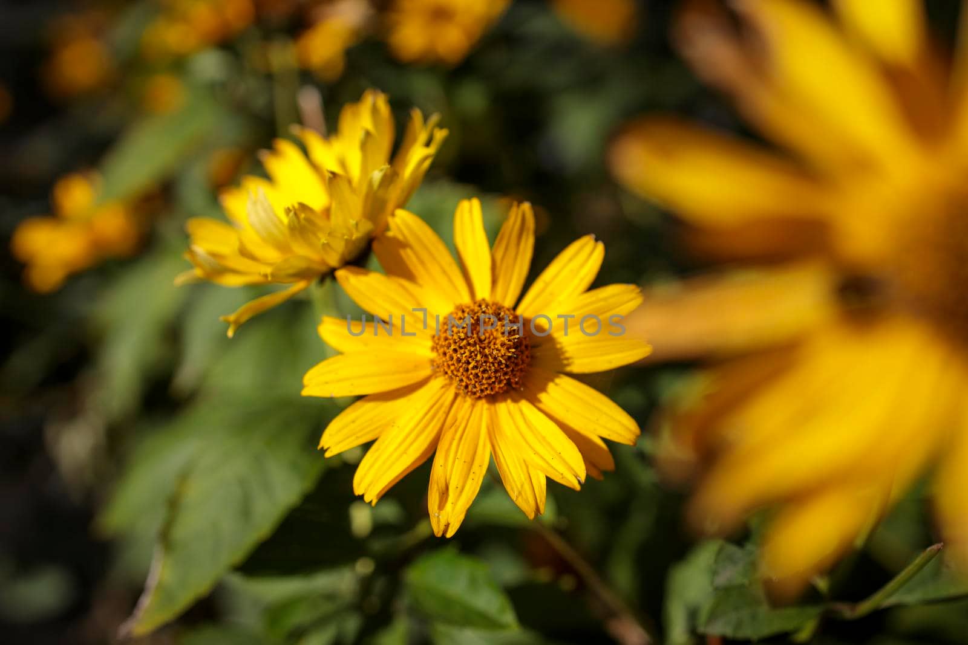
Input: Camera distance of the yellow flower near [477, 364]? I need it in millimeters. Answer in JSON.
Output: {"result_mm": 207}
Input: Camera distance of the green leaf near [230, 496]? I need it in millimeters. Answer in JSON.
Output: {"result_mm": 215}
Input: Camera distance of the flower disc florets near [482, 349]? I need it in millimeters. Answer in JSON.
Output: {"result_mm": 207}
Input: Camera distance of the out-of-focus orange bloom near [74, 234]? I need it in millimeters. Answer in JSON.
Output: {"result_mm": 403}
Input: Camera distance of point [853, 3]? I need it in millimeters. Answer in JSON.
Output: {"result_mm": 228}
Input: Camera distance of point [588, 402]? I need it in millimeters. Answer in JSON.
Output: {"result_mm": 200}
